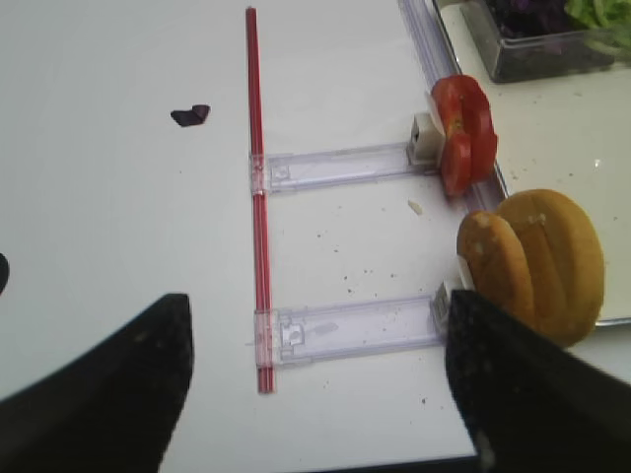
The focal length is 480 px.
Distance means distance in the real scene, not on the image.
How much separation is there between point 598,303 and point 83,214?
1.215 feet

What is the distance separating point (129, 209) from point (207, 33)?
0.225 m

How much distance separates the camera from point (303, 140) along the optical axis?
16.80 inches

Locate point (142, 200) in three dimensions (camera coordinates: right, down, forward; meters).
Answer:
(-0.145, -0.011, 0.403)

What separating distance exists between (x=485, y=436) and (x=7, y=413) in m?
0.085

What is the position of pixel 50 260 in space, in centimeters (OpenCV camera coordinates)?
(-20.6, 3.6, 37.8)

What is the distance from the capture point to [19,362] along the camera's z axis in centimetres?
33.6

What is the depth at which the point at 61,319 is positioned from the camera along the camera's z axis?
351 mm

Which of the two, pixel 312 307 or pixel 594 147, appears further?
pixel 594 147

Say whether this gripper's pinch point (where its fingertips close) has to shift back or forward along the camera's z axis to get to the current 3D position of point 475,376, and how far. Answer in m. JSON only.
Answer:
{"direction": "back", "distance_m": 0.019}

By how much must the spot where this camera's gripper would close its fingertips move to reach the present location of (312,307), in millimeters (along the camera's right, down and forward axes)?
(-4, 39, 221)

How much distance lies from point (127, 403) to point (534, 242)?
0.247 meters

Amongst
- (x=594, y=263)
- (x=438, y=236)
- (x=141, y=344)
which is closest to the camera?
(x=141, y=344)

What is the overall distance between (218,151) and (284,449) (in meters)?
0.248

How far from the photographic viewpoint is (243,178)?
1.341 feet

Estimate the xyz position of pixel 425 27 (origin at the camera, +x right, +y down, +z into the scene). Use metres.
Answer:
(0.111, -0.191, 0.497)

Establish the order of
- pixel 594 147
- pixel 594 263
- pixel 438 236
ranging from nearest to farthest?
pixel 594 263 → pixel 438 236 → pixel 594 147

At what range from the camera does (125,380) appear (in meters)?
0.083

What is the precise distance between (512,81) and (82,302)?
0.403 meters

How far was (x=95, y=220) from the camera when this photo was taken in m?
0.396

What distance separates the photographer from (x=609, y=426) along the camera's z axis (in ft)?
0.201

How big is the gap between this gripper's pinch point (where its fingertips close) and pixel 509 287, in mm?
162

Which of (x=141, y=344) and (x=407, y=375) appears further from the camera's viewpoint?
(x=407, y=375)

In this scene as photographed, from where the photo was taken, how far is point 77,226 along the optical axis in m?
0.394

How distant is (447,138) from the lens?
1.161ft

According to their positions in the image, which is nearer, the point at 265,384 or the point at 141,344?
the point at 141,344

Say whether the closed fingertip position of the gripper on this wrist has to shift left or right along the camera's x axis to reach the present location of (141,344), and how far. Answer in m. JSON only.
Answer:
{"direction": "left", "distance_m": 0.034}
